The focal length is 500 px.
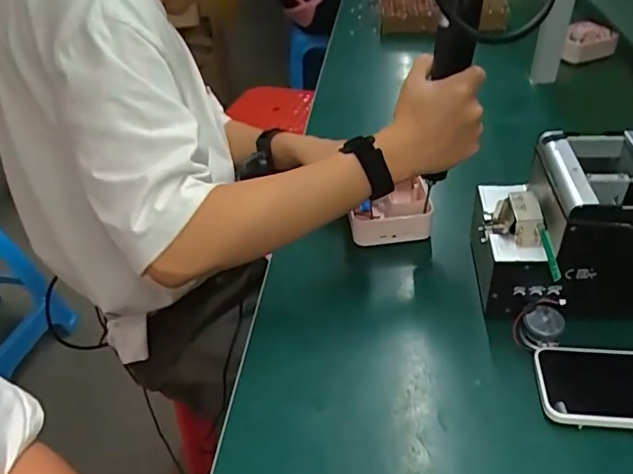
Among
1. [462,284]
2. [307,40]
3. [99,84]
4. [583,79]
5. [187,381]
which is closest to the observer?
[99,84]

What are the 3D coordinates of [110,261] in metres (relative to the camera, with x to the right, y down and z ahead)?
(-0.223, 0.027, 0.567)

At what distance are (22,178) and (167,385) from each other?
32.8cm

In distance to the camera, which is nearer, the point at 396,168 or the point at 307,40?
the point at 396,168

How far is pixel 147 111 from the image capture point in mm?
492

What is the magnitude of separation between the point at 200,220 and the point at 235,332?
264mm

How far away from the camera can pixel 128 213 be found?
1.523ft

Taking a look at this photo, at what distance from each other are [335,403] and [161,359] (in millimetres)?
318

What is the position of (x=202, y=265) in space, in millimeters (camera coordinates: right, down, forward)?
(-106, 27, 484)

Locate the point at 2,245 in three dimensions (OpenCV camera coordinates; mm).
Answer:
(-821, 23, 1396)

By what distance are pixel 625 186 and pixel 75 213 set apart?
0.56 meters

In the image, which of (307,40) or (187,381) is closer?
(187,381)

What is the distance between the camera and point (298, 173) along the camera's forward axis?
1.608 feet

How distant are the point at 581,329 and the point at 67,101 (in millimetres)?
553

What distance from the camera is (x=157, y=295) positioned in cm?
63.2

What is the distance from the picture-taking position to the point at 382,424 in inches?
17.31

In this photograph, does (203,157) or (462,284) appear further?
(462,284)

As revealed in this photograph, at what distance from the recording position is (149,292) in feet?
2.05

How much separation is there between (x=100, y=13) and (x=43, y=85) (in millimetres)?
108

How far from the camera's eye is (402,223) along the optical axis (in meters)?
0.58

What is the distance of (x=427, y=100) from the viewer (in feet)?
1.55

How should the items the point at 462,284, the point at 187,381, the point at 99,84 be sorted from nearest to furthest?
the point at 99,84, the point at 462,284, the point at 187,381

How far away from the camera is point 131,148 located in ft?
1.54
